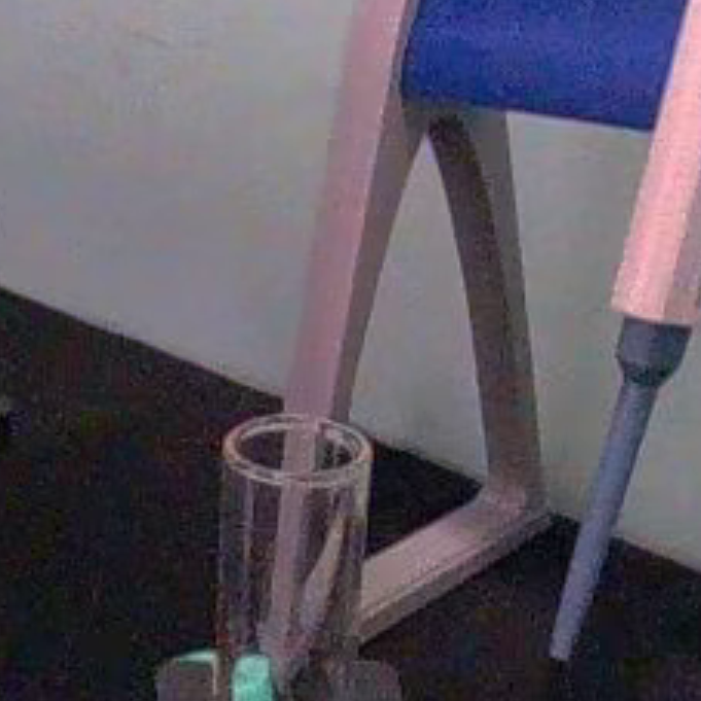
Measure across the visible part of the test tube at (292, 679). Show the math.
True size ≈ 1.5 cm
Opposite edges: (216, 676), (349, 682)
Apparent size = sqrt((349 - 216)^2 + (682 - 676)^2) = 133 px
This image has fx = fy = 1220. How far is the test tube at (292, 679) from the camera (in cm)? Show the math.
Distance from the camera = focal length * true size / apparent size = 1220 * 1.5 / 133 = 13.8 cm
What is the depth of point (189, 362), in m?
0.728
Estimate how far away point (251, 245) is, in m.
0.663
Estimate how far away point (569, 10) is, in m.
0.350
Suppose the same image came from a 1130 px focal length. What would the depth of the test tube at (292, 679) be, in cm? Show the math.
Distance from the camera = focal length * true size / apparent size = 1130 * 1.5 / 133 = 12.7 cm
